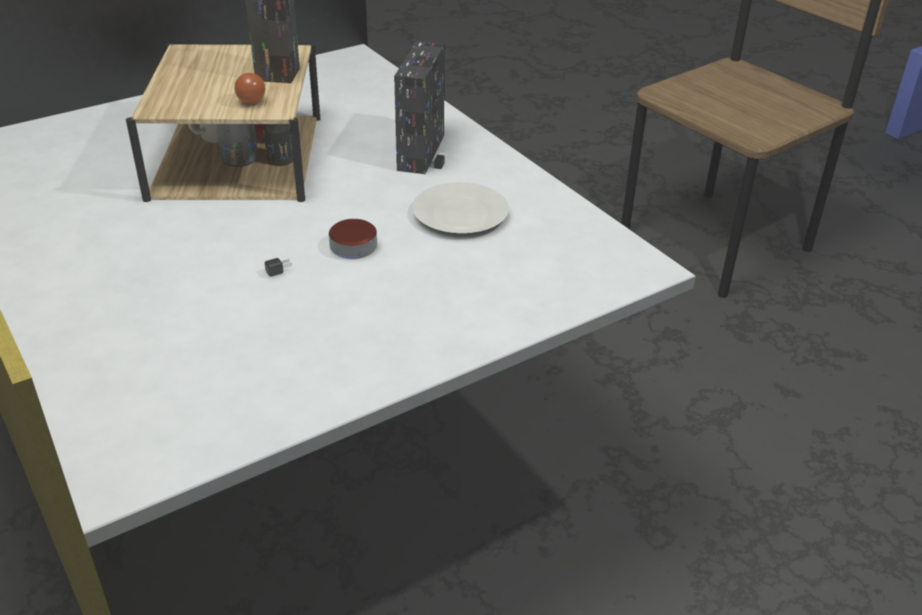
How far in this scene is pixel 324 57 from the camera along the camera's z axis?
2.402 metres

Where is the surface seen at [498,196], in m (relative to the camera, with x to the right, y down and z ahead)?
(0.071, -0.212, 1.860)

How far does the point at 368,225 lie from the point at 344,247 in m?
0.070

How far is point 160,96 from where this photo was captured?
182.9 cm

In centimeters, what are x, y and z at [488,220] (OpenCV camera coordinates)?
(5.1, -16.0, 180.2)

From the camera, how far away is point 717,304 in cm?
267.4

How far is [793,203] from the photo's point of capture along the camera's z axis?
3.105m

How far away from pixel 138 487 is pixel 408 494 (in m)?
0.899

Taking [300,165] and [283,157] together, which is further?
[283,157]

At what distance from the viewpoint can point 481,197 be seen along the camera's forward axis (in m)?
1.868

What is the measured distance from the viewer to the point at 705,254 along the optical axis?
2866 millimetres

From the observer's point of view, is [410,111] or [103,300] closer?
[103,300]

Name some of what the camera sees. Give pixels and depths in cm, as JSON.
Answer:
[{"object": "charger", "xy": [276, 266], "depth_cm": 165.6}, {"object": "plug", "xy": [439, 160], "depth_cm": 195.9}]

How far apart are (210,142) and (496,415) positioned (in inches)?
35.25

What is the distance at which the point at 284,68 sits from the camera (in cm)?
186.5

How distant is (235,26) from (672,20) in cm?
261.0

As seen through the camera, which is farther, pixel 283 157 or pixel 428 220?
pixel 283 157

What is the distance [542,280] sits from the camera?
5.483 feet
